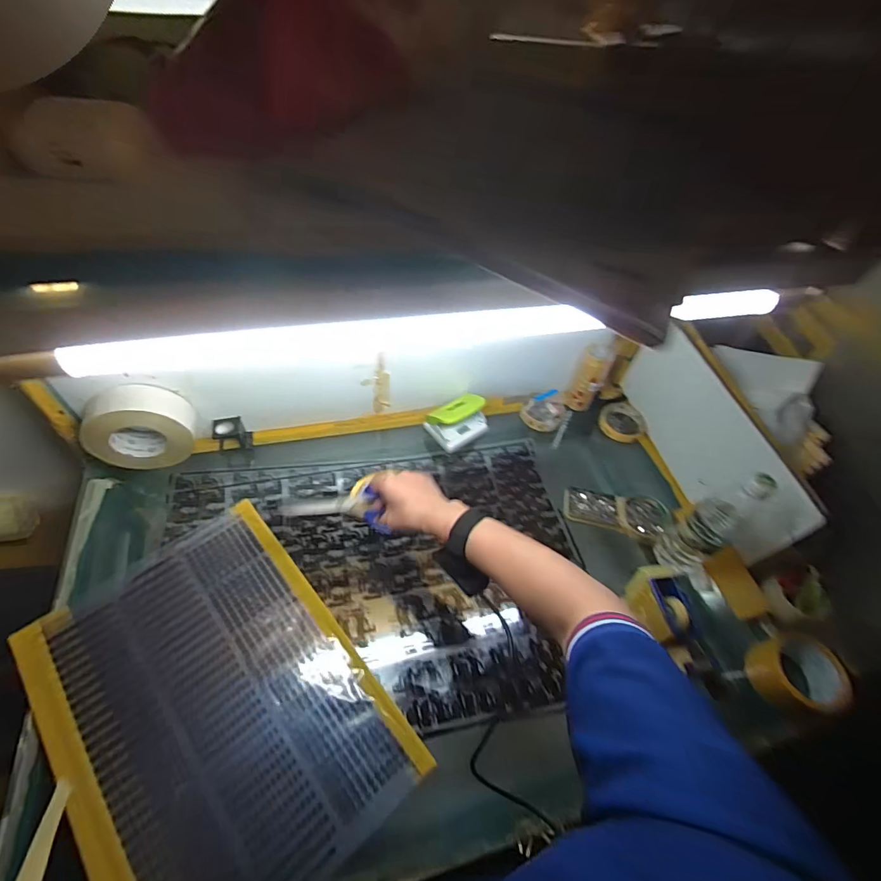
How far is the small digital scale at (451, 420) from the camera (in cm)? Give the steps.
Edge pixels: (427, 433), (485, 400)
Actual span: about 12.3 cm
Apparent span = sqrt((485 - 427)^2 + (433 - 400)^2) = 67 px
Focal length: about 450 px
Distance = focal length * actual span / apparent span = 450 * 12.3 / 67 = 82.6 cm
